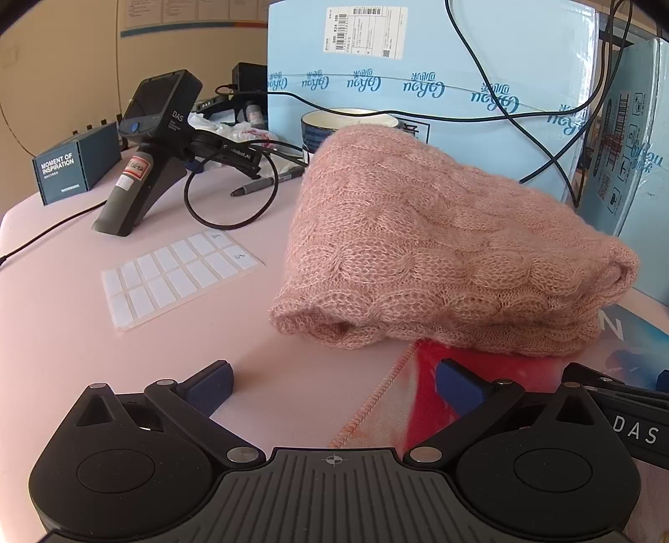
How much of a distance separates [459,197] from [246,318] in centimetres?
14.3

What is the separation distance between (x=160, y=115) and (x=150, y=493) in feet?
1.002

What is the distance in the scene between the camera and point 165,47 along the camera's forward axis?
114.8cm

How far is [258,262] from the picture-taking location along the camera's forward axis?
0.232m

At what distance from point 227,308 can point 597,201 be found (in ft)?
1.412

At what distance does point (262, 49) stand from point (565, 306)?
2.287 m

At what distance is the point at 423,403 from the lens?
0.139 m

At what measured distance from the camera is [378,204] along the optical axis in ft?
0.439

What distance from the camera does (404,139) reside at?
0.174m

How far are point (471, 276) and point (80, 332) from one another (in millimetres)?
239

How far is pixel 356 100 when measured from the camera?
1.194 ft

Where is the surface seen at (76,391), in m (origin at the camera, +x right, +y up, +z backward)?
(-0.151, -0.060, -0.127)

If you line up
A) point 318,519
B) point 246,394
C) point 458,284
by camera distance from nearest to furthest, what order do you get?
point 318,519, point 458,284, point 246,394

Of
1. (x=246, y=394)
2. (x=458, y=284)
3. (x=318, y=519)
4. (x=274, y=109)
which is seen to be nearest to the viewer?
(x=318, y=519)

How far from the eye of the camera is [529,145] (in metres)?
0.251

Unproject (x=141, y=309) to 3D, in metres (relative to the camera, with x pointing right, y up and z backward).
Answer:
(-0.133, -0.015, -0.183)

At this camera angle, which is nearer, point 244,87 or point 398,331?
point 398,331

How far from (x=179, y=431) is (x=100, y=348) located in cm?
13.7

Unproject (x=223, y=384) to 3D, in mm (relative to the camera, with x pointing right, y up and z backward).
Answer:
(-50, -43, -128)

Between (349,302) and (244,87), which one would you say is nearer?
(349,302)

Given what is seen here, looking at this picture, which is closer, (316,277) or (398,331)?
(316,277)

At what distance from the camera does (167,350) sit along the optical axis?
0.159 m

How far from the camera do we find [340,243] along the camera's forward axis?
0.129m
